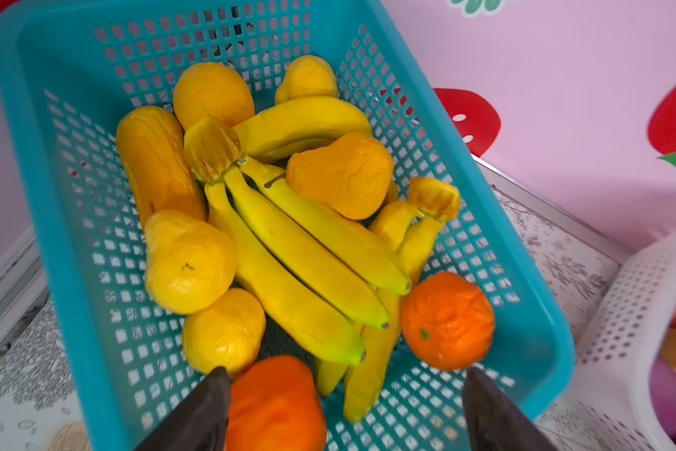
If the camera were rotated 180 degrees about its viewing axis, would the orange fruit seen at (x=447, y=312) appear to the left of the gripper? yes
From the camera's view, which side of the orange fruit seen at (x=447, y=312) faces away from the yellow toy fruit seen at (x=222, y=335), right or left, so a sideways reach there won't hit the yellow toy fruit seen at (x=222, y=335)? right
Suppose someone pokes the yellow toy fruit seen at (x=222, y=335) so it slides left in the picture; does it go toward the centre or away from the centre of the frame? away from the centre
